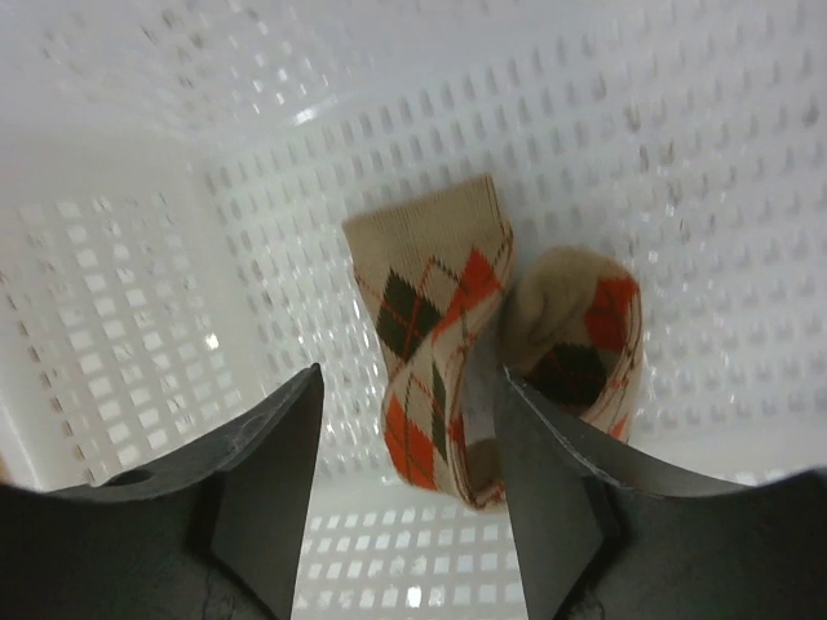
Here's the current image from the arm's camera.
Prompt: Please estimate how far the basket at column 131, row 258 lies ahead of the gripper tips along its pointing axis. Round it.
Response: About 8 centimeters.

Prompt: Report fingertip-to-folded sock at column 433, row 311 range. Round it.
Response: About 8 centimeters.

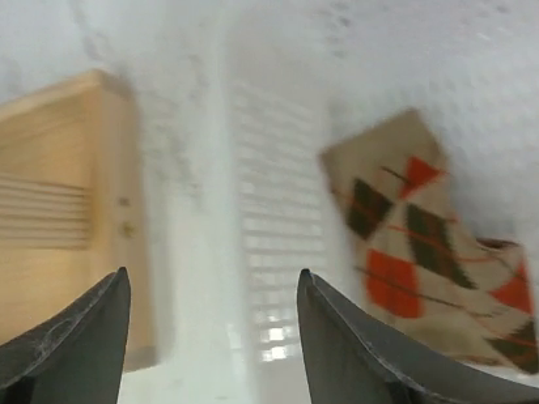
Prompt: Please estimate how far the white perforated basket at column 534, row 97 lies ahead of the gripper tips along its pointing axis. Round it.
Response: About 17 centimeters.

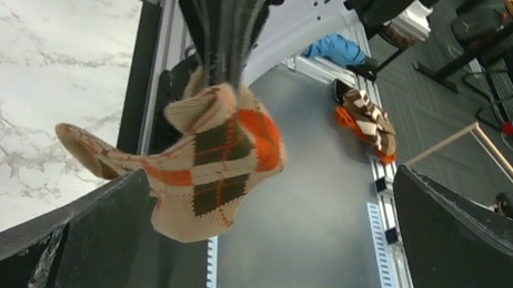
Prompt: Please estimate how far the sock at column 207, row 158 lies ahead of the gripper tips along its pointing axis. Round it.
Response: About 3 centimeters.

